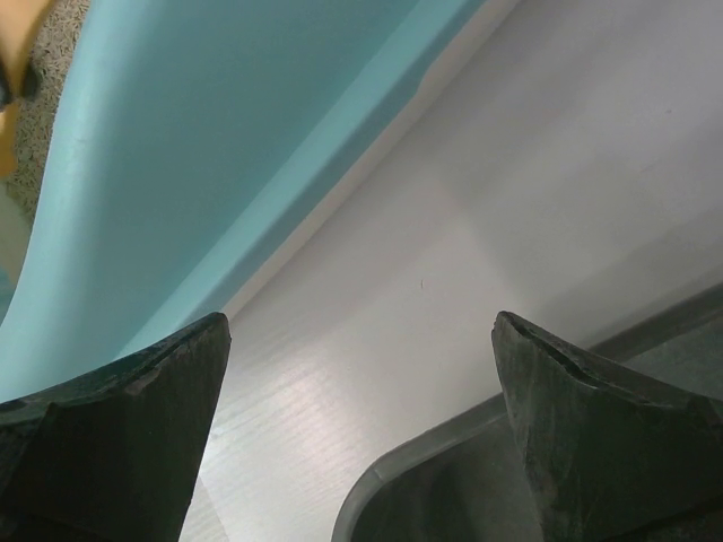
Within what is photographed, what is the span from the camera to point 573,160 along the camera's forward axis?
20.3 centimetres

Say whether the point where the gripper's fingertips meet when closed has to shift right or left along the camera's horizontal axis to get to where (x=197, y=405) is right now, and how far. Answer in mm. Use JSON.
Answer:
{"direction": "left", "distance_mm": 44}

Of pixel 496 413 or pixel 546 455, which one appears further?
pixel 496 413

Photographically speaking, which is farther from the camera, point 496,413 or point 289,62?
point 496,413

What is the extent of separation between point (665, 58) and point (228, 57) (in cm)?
18.6

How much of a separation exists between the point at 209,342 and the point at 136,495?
48 millimetres

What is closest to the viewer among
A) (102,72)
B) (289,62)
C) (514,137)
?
(102,72)

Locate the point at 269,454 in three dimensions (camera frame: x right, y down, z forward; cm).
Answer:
(-5.7, 10.9, 26.2)

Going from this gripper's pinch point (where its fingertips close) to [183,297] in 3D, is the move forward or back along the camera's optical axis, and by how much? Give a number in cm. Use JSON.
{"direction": "forward", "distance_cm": 2.0}

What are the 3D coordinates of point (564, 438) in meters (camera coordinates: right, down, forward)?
(0.044, 0.037, 0.097)

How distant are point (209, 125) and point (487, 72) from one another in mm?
149

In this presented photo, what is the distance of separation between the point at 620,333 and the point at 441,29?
0.493ft

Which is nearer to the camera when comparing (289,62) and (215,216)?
(289,62)

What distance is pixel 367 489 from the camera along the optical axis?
17.4 centimetres

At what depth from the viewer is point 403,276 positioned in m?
0.23

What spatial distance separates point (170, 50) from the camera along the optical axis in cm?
10.7

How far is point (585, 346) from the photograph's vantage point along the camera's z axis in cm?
20.1

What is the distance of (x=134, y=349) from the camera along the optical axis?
7.02 inches

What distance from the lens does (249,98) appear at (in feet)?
0.42

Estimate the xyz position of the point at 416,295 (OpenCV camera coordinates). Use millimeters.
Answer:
(27, 13, 230)

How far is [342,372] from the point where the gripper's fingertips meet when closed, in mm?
103

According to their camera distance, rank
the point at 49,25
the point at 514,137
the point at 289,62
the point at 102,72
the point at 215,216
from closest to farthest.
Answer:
the point at 102,72
the point at 289,62
the point at 215,216
the point at 514,137
the point at 49,25

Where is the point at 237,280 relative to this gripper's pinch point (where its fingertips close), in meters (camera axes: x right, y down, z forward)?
(-0.047, -0.013, 0.020)

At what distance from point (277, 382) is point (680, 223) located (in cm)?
21.8

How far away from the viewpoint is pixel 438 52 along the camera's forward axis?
0.464 ft

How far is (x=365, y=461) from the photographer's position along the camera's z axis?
0.24 m

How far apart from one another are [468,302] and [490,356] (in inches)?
1.13
